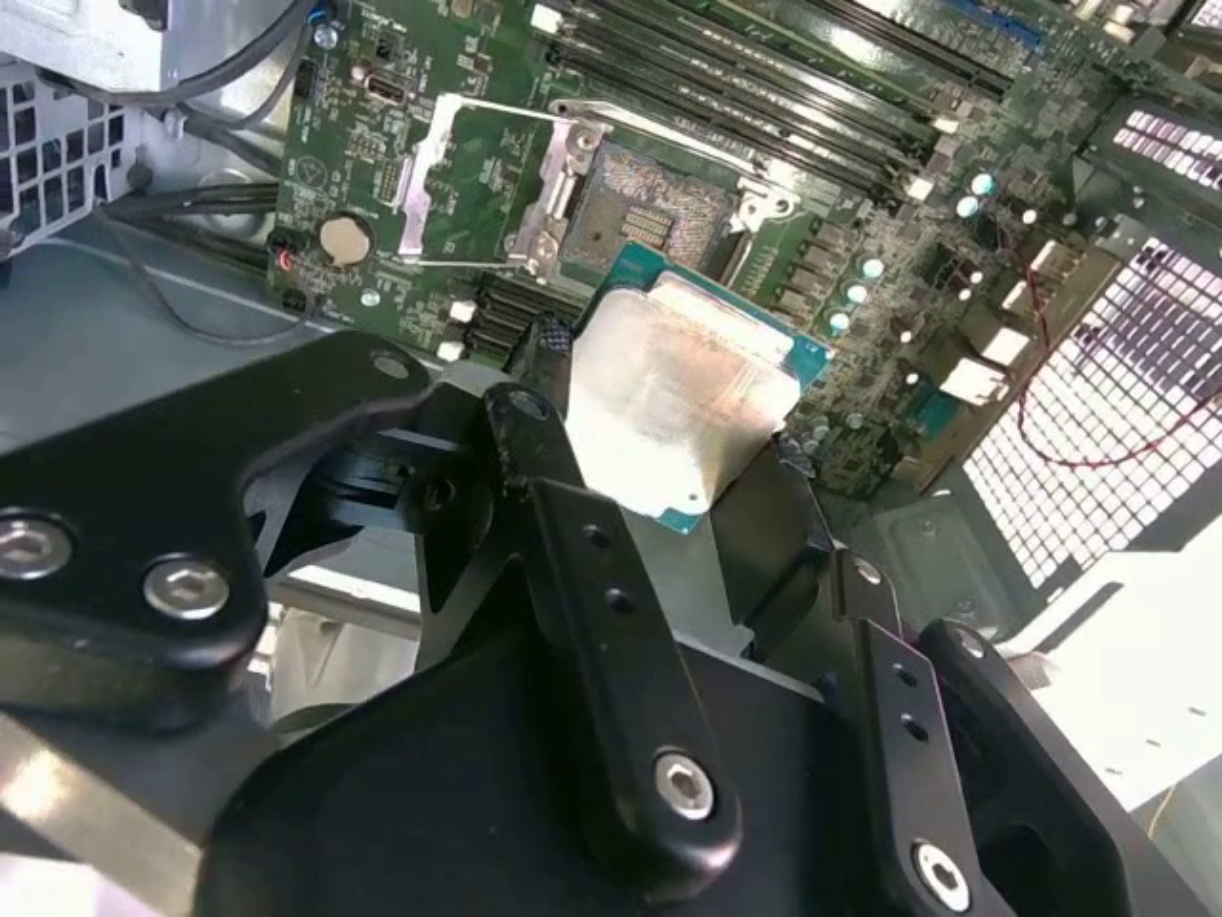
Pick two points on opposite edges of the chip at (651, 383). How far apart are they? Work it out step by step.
Actual size: about 4.2 cm
Edge pixels: (576, 339), (760, 448)
Size in the image = sqrt((760 - 576)^2 + (448 - 339)^2) = 214 px
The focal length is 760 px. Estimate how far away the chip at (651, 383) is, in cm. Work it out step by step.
Distance = focal length * actual size / size in the image = 760 * 4.2 / 214 = 14.9 cm
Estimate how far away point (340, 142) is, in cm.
29.2
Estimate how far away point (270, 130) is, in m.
0.30
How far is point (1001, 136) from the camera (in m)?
0.28
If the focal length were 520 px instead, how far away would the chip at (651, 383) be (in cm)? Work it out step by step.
Distance = focal length * actual size / size in the image = 520 * 4.2 / 214 = 10.2 cm
